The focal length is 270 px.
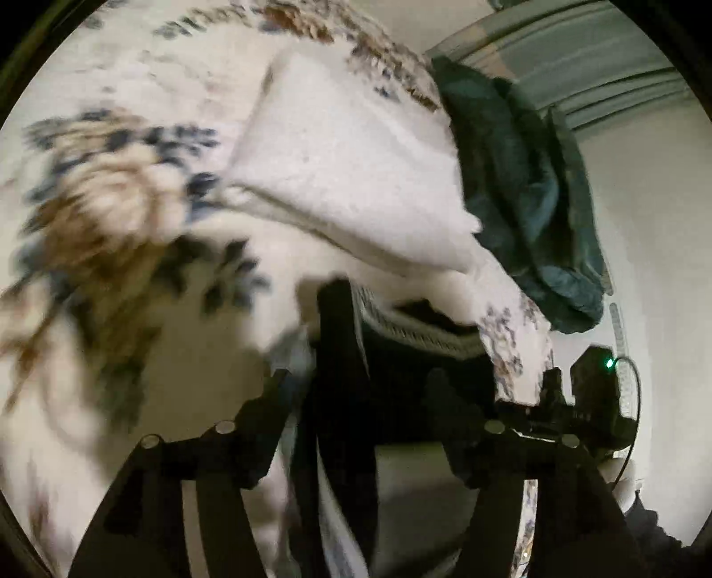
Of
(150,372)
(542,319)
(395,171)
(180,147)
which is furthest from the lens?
(542,319)

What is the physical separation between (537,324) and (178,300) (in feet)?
2.776

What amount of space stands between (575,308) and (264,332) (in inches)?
36.54

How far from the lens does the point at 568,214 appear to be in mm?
358

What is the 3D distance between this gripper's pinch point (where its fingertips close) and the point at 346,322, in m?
0.048

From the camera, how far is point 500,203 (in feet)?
1.357

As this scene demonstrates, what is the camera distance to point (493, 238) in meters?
0.459

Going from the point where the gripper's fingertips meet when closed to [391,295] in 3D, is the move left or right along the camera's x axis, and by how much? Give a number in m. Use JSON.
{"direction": "right", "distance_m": 0.030}

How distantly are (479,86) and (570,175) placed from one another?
0.404 metres

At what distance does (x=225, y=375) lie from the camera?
13.3 centimetres

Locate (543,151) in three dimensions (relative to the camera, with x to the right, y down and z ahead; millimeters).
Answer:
(368, -306, 388)

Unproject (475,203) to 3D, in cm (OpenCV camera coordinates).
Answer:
(20.8, -18.1, 43.6)

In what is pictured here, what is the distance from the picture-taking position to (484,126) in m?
0.449

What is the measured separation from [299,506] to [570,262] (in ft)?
1.811

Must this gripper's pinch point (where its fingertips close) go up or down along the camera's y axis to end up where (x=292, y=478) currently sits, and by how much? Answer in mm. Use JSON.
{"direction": "down", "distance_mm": 70}

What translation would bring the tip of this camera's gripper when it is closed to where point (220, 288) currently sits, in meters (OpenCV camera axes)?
(-0.080, -0.044, 0.013)

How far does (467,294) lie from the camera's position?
370mm

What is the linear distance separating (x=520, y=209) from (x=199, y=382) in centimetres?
49.9

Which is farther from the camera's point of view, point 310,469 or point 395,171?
point 395,171

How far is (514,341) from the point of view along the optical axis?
19.73 inches

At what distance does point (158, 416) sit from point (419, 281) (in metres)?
0.257

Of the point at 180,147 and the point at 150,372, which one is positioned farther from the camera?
the point at 180,147

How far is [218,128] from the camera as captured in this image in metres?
0.159

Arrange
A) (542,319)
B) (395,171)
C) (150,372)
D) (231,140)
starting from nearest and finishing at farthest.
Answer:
(150,372) < (231,140) < (395,171) < (542,319)

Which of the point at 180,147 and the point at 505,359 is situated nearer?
the point at 180,147

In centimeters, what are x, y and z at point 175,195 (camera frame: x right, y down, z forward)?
(-11.4, -6.7, 13.1)

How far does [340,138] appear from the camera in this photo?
0.175 m
